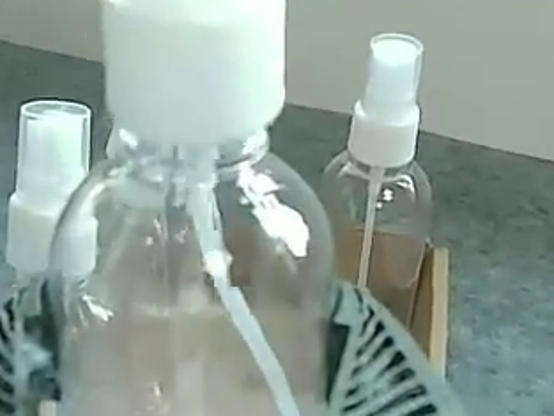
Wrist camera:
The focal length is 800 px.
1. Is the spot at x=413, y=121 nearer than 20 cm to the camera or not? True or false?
False.
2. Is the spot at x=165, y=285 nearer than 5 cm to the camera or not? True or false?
False.
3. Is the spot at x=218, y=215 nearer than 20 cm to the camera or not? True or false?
True.
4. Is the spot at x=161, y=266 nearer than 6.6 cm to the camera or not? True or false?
False.
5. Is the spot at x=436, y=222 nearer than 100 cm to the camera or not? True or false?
True.
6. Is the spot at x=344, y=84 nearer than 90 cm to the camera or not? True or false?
True.
